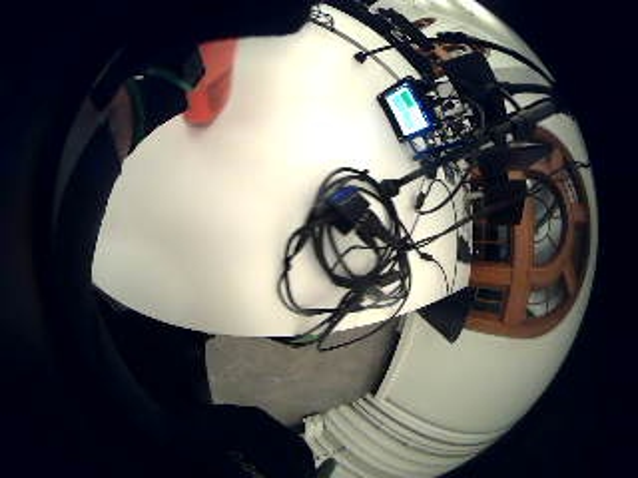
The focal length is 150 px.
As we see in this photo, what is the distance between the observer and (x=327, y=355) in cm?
106.2

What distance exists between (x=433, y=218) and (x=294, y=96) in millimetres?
440

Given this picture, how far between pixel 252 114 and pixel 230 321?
25.9cm

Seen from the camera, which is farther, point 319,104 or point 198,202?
point 319,104

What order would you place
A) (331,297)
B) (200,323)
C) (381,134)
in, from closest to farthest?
(200,323)
(331,297)
(381,134)

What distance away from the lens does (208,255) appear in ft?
0.45

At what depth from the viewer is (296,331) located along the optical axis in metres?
0.18

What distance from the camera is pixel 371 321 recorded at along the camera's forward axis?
0.26 meters

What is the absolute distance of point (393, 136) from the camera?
12.53 inches

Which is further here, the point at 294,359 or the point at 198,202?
the point at 294,359

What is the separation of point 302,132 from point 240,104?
97 millimetres

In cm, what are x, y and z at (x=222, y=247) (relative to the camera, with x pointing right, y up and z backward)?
(-10.9, -2.0, -14.5)

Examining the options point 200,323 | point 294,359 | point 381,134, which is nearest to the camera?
point 200,323

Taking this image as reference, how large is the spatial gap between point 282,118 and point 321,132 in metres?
0.07

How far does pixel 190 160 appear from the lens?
12.5 centimetres

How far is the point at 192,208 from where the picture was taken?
129 mm

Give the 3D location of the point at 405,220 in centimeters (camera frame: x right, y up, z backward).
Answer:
(17.1, 2.0, -30.1)

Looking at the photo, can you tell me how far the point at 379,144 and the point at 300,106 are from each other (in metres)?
0.18

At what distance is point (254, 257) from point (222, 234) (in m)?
0.04

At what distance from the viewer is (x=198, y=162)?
0.13 meters

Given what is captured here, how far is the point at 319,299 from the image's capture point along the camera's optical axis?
20.3cm

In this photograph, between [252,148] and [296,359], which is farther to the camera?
[296,359]

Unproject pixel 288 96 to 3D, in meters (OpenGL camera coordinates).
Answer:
(-0.056, 0.207, -0.186)
